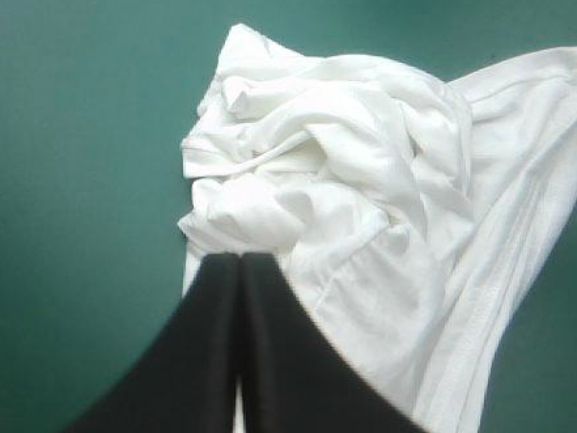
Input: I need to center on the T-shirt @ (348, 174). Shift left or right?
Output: right
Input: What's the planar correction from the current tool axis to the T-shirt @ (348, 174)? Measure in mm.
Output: 71 mm right, 101 mm down
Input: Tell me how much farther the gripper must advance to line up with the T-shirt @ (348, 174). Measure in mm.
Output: approx. 272 mm
